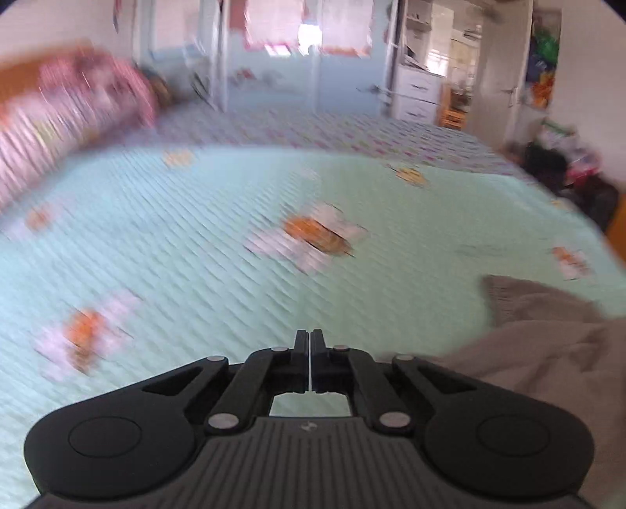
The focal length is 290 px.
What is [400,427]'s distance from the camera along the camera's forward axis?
5.7cm

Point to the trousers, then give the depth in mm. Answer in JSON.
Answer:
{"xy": [548, 352], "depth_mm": 230}

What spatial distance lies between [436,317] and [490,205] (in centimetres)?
45.3

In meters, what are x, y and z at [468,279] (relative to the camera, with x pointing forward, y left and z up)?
(0.381, -0.234, -0.019)

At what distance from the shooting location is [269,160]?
0.670m

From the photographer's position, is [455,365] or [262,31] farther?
[262,31]

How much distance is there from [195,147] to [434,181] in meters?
0.658

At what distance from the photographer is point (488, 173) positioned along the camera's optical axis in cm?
81.6

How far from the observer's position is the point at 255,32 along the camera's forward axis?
5.226ft

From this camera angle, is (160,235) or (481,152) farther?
(481,152)

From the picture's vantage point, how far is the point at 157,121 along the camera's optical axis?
3.449 ft

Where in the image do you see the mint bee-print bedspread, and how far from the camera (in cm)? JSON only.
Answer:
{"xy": [196, 235], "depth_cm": 41.4}

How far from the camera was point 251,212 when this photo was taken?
474 millimetres

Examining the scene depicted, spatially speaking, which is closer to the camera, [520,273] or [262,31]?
[520,273]

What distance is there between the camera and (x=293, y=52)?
1724 mm

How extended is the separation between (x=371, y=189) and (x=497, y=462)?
1.931ft

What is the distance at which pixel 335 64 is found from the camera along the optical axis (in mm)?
1794

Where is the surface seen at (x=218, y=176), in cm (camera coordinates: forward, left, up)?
(58.4, 19.2, 19.2)

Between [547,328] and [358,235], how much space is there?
307 millimetres
